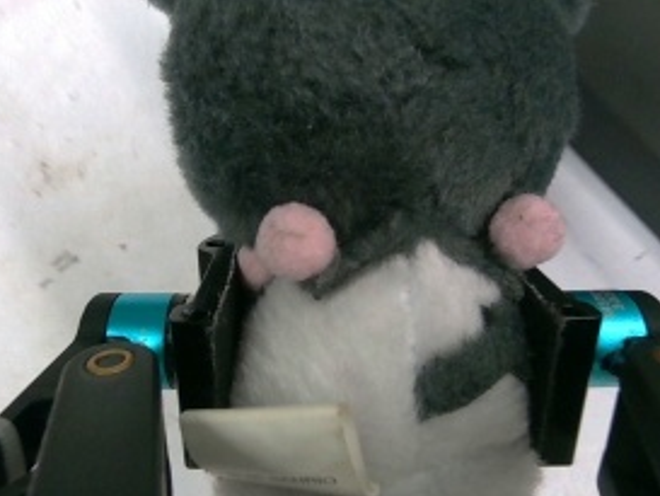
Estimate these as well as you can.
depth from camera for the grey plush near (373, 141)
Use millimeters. I'd estimate 70 mm.
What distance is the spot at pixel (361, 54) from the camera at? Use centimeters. Roughly 6.6 cm.
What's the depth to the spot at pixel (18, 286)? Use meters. The camera is 0.169 m from the spot at pixel (18, 286).
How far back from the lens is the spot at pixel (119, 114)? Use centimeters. The depth is 17.6 cm.
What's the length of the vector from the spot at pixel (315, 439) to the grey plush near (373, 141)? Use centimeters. Close to 4.0 cm.
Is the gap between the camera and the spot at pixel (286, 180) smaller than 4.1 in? Yes
